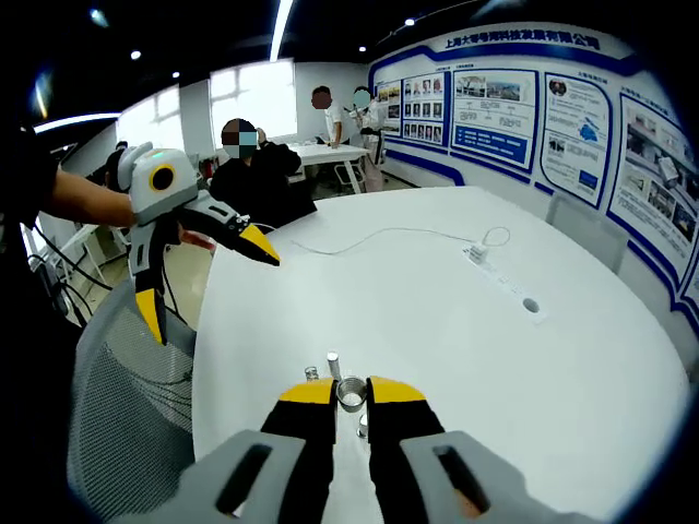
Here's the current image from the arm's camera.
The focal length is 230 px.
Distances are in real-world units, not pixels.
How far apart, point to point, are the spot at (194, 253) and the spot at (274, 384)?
~246.9 cm
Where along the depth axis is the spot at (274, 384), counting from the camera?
~26.1 cm
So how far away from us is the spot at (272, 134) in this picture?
~363.8 cm
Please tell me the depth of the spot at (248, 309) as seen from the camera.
~37.4 cm
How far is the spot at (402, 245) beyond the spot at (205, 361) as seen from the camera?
~25.9 cm
